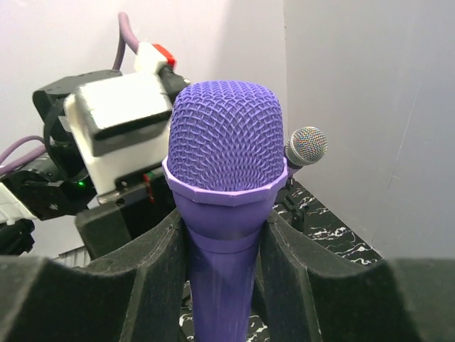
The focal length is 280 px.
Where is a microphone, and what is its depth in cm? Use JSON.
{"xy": [306, 147], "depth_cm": 36.4}
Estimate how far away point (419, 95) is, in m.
0.50
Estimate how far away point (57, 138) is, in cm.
22.7
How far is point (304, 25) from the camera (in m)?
0.72
